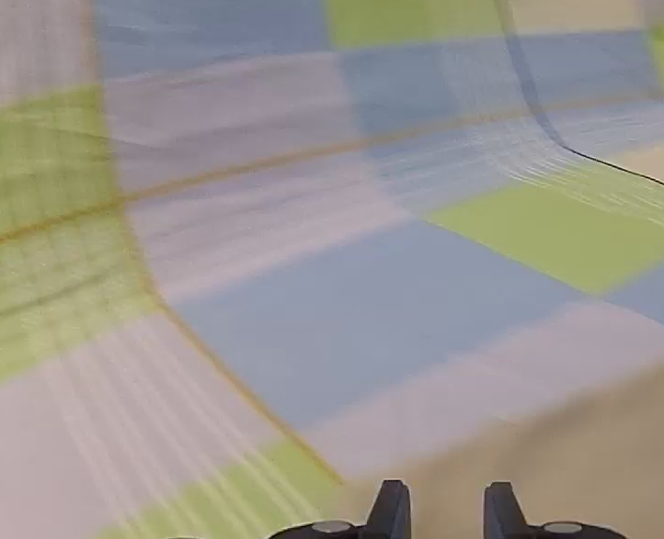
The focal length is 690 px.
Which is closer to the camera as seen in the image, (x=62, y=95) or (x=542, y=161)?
(x=62, y=95)

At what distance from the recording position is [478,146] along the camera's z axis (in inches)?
20.30

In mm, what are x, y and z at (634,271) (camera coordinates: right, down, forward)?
(163, -1, 348)

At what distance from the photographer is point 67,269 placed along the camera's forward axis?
0.37 metres

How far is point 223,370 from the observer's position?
311 millimetres

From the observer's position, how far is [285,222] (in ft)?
1.42

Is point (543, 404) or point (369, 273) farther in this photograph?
point (369, 273)

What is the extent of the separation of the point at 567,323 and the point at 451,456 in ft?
0.43

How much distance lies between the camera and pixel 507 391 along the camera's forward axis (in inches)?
10.61

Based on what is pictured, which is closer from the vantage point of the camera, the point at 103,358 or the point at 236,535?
the point at 236,535

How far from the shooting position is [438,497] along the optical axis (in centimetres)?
19.2

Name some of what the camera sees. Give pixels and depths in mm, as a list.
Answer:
- checked sheet [298,132]: 449 mm

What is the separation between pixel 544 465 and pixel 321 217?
0.27 metres

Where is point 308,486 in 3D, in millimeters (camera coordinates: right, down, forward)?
(-10, 76, 236)

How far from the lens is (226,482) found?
0.24 m

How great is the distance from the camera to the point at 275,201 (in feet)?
1.43

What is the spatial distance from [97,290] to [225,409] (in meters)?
0.14

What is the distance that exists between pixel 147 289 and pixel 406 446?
199 millimetres
